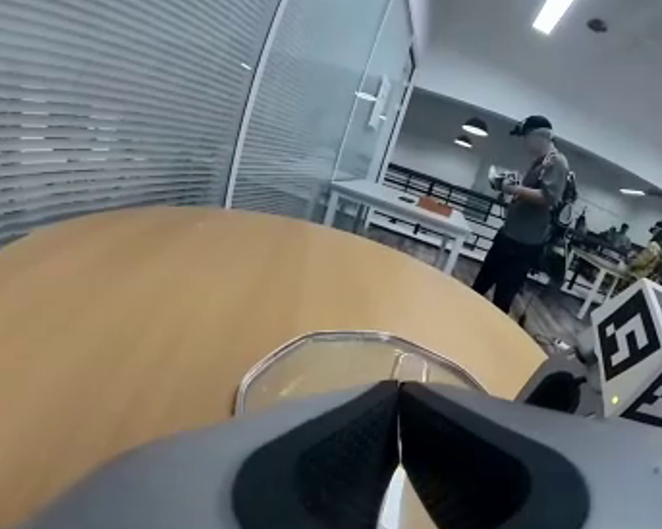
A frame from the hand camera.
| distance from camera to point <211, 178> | 970 millimetres. |
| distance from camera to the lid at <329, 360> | 368 millimetres. |
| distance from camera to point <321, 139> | 1649 millimetres. |
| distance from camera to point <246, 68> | 862 millimetres. |
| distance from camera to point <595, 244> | 3288 millimetres. |
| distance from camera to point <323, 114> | 1520 millimetres. |
